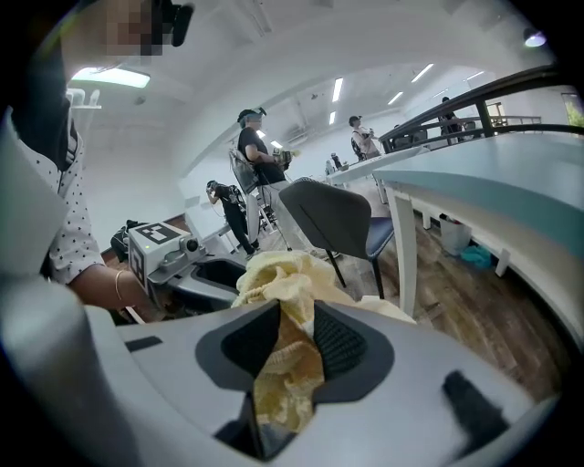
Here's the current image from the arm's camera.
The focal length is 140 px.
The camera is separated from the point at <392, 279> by 86.4 centimetres.
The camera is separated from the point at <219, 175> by 348.4 centimetres.
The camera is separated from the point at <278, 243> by 274.9 centimetres.
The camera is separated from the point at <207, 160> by 312.6 centimetres.
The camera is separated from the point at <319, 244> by 77.2 centimetres.
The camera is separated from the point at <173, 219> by 218.3 centimetres.
